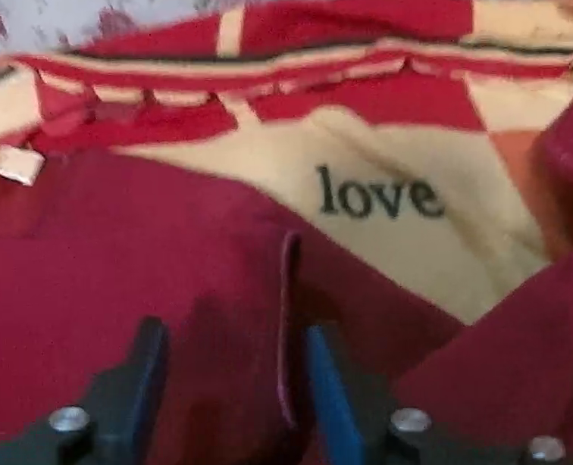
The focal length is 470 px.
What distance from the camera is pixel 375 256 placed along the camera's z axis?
0.176 meters

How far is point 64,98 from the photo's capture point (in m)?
0.248

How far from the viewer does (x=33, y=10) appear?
237mm

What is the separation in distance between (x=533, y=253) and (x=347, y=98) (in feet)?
0.388

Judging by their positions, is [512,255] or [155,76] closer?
[512,255]

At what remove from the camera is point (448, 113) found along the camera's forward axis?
220 mm

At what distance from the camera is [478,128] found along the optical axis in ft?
0.702

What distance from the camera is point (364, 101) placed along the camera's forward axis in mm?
224

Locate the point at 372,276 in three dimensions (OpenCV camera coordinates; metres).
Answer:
(0.031, 0.015, 0.162)

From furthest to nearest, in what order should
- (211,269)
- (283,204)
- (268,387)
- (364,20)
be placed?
(364,20), (283,204), (211,269), (268,387)

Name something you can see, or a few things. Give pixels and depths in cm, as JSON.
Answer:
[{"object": "maroon shirt", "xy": [12, 301], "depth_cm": 16.5}]

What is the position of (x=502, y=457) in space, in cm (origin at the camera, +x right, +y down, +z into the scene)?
(4.2, 4.2, 7.4)

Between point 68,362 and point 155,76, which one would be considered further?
point 155,76

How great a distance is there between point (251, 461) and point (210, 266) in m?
0.068

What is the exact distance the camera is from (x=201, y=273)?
0.159 m

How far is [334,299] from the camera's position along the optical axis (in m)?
0.156

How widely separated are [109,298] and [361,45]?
0.180m

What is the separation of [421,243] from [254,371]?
0.082 m
